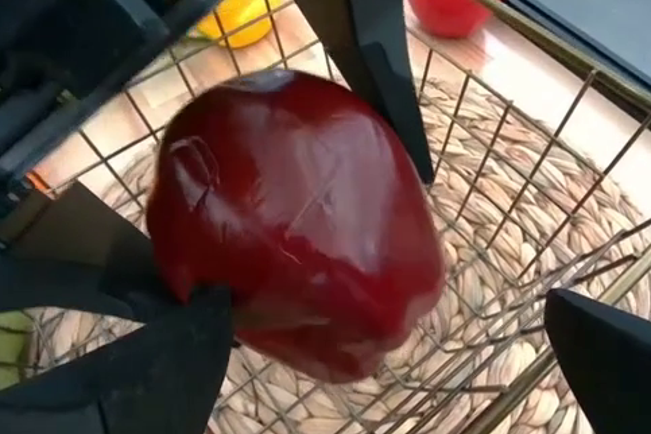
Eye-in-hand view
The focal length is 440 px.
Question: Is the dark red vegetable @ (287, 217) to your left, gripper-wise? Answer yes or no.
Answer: Yes.

